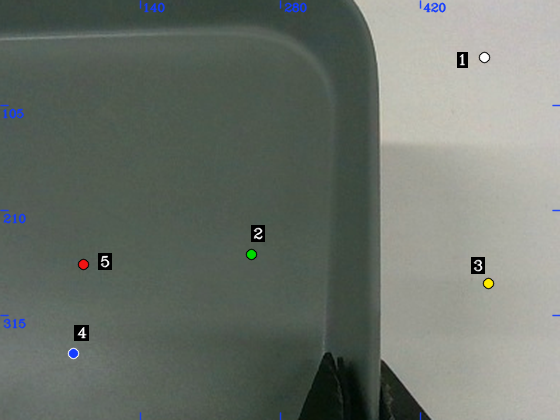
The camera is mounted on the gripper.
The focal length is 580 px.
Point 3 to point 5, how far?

Point 3 and point 5 are 119 mm apart.

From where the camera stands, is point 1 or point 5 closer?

In the comparison between point 1 and point 5, the closer to the camera is point 5.

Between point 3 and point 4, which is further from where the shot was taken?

Between point 4 and point 3, the more distant from the lens is point 3.

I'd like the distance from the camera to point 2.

Point 2 appears at a camera distance of 117 mm.

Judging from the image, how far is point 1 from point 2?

In the real scene, point 1 and point 2 are separated by 166 mm, point to point.

